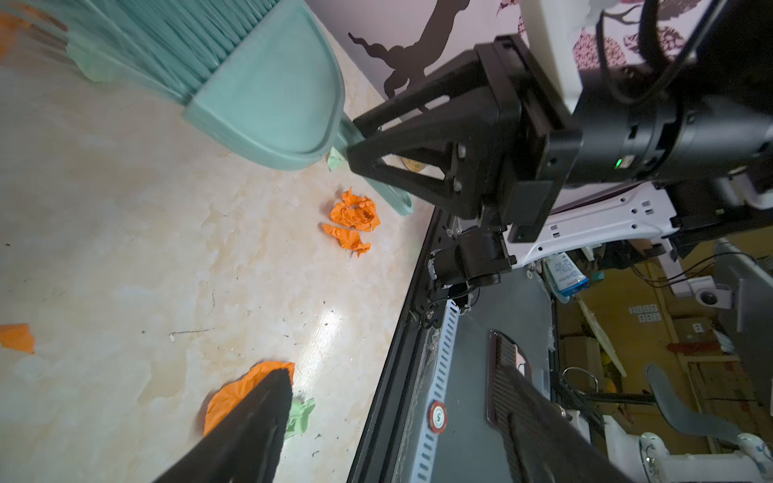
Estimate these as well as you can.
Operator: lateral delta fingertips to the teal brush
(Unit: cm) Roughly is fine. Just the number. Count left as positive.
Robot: 5
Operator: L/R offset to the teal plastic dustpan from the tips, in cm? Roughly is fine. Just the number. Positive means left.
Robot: 5
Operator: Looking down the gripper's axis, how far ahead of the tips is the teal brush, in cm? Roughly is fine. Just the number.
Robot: 6
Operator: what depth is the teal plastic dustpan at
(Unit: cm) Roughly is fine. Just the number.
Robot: 11
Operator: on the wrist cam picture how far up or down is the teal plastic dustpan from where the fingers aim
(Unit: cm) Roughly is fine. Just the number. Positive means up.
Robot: 8
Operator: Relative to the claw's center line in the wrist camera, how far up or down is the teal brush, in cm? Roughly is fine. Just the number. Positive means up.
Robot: 10
